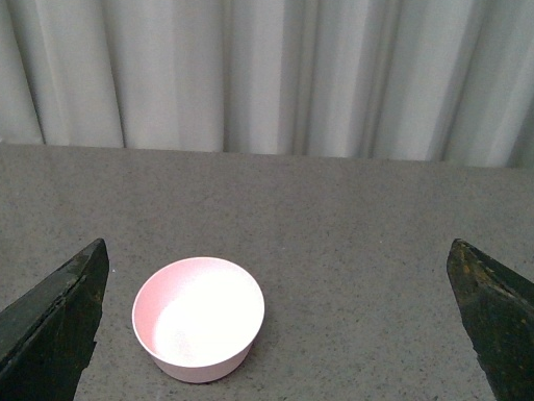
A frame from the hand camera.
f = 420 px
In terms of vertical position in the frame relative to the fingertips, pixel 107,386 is further down.
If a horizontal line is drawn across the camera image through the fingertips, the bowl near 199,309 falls below it.
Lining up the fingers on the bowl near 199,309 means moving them 1.9 inches to the left and 11.4 inches down.
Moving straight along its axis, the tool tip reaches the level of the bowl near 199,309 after 8.7 inches.
